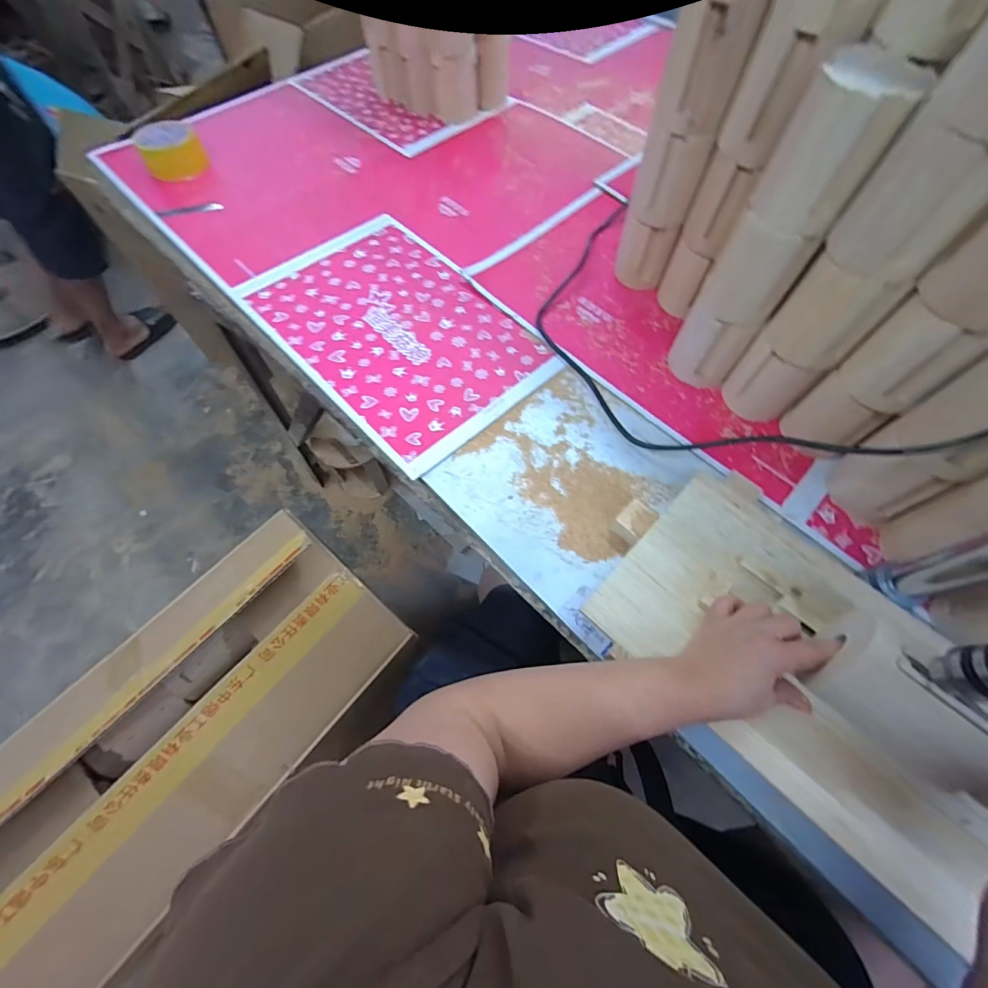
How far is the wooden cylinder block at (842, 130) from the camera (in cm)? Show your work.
Opposite edges: (893, 52), (767, 225)
True span: about 17.5 cm
Apparent span = sqrt((893 - 767)^2 + (225 - 52)^2) = 214 px
Focal length: about 430 px
Distance from the camera = focal length * true span / apparent span = 430 * 17.5 / 214 = 35.2 cm
